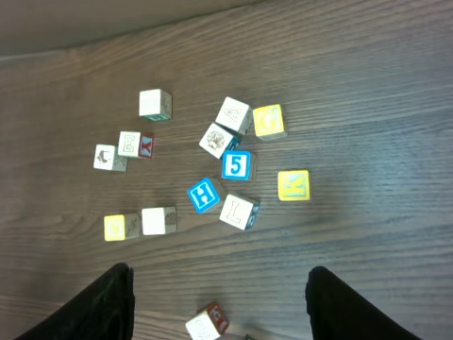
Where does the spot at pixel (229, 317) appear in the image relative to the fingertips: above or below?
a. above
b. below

b

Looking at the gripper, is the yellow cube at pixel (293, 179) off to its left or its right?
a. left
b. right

b

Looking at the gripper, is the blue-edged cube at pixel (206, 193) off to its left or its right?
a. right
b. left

b

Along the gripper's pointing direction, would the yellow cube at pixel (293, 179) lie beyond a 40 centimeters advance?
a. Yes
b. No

b

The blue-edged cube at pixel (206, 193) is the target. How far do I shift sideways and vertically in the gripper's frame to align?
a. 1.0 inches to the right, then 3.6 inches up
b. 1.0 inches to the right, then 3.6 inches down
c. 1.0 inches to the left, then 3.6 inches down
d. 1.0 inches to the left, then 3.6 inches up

c

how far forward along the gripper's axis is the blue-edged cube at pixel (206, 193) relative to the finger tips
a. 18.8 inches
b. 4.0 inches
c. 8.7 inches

c

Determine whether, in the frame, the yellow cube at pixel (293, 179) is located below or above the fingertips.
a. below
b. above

b

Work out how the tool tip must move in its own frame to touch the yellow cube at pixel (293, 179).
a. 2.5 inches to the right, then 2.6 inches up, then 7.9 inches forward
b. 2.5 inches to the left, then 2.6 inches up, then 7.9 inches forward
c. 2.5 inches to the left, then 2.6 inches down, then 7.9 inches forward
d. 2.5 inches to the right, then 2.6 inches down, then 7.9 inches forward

d

